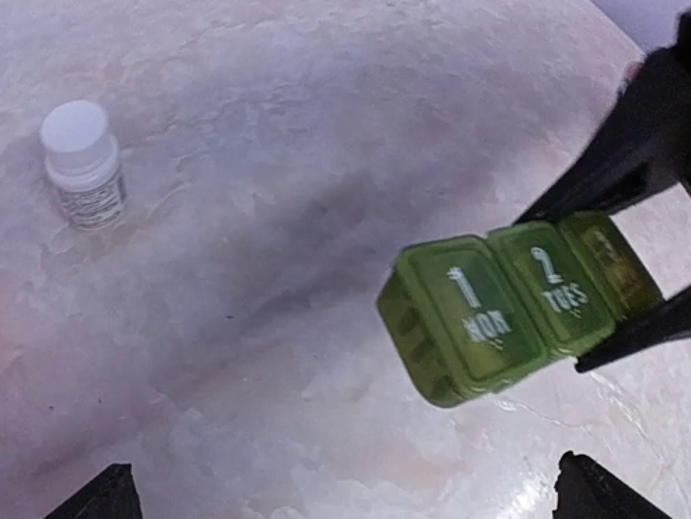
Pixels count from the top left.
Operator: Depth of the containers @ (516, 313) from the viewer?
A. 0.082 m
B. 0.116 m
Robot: B. 0.116 m
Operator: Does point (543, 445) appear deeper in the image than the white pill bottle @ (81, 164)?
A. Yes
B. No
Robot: A. Yes
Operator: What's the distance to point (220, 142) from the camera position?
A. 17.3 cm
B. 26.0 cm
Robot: B. 26.0 cm
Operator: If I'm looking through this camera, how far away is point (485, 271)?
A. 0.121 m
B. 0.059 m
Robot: A. 0.121 m
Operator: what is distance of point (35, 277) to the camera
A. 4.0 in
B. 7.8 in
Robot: B. 7.8 in
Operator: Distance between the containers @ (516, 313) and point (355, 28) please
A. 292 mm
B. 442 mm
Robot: A. 292 mm
